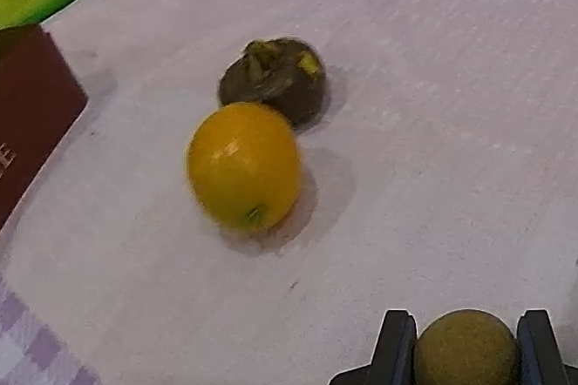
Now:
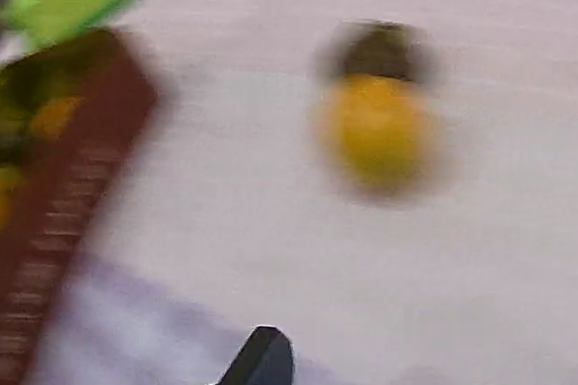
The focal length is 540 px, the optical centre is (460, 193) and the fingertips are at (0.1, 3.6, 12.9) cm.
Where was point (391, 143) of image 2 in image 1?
[245, 180]
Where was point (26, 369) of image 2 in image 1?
out of view
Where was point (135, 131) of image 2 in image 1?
[41, 136]
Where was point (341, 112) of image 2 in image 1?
[200, 141]
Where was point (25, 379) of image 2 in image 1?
out of view
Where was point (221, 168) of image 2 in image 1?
[108, 186]
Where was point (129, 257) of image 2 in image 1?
[16, 270]
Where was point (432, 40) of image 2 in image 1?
[343, 62]
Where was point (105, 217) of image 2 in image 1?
[8, 225]
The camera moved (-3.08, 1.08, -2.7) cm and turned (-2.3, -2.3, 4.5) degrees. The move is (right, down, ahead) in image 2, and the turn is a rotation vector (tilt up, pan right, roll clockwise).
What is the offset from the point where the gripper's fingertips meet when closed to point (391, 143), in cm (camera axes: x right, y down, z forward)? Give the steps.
Same point in image 1: (245, 180)
Lens distortion: large, but it mostly cancels out here
With the camera's turn undone = (245, 180) rotated by (2.3, 2.3, -4.5) degrees = (268, 175)
Disparity in x = 268 - 391 = -123 px
Pixels from centre = 268 - 460 = -192 px
Depth = (focal length * move right - pixels from centre * move ahead) / disparity = (540 * (-3.08) - (-192) * (-2.7)) / (-123) = (-1663.2 - 518.4) / (-123) = -2181.6 / (-123) = 17.7 cm
Right of the camera = (x - centre x) * depth / focal length = (391 - 460) * 17.7 / 540 = -2.3 cm
Down from the camera = (y - centre y) * depth / focal length = (143 - 193) * 17.7 / 540 = -1.6 cm
From the fingertips = (right, down, depth) - fingertips = (-2.3, -1.6, 17.7) - (0.1, 3.6, 12.9) = (-2.4, -5.2, 4.8) cm
Is that point where the fingertips would close? no
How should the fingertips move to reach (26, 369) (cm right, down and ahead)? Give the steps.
Same point in image 1: out of view, so can't triangulate
Depth by eye: about 16.0 cm
Right of the camera: about -18.0 cm
Down from the camera: about 7.3 cm
From the fingertips = (right, down, depth) - fingertips = (-18.0, 7.3, 16.0) - (0.1, 3.6, 12.9) = (-18.1, 3.7, 3.1) cm
Is that point where the fingertips would close? no
